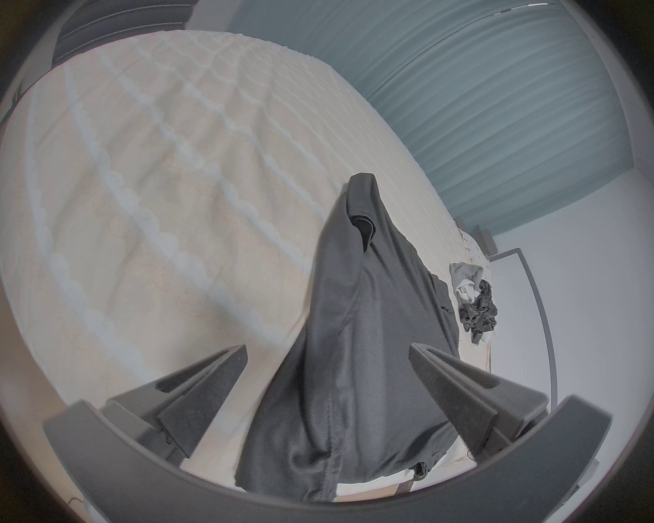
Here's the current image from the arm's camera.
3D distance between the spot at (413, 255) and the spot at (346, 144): 282 millimeters
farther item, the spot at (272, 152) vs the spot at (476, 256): the spot at (476, 256)
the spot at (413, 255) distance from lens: 333 millimeters
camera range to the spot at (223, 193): 144 millimeters
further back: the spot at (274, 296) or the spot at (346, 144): the spot at (346, 144)
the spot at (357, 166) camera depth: 343 millimeters
